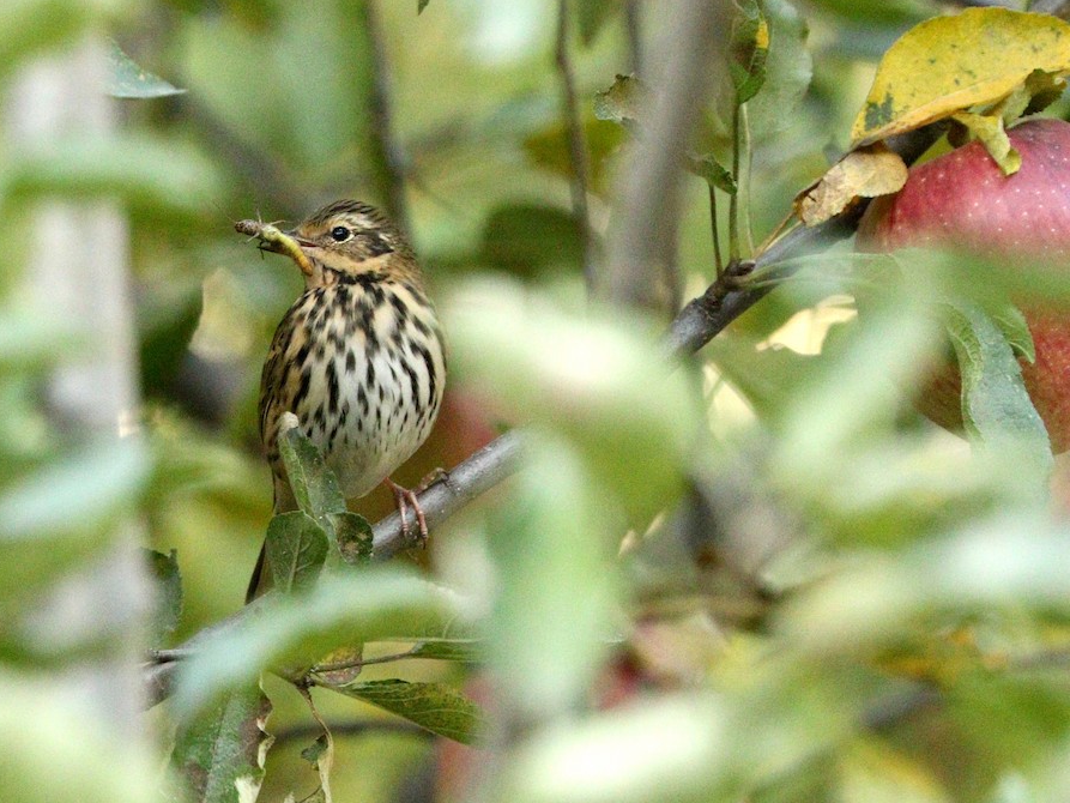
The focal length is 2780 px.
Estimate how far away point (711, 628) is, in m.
1.232
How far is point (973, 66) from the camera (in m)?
0.936
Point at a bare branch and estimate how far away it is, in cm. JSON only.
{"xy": [381, 544], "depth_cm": 100.1}
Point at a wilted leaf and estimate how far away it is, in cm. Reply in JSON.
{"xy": [422, 705], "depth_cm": 86.4}
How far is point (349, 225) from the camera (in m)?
1.486
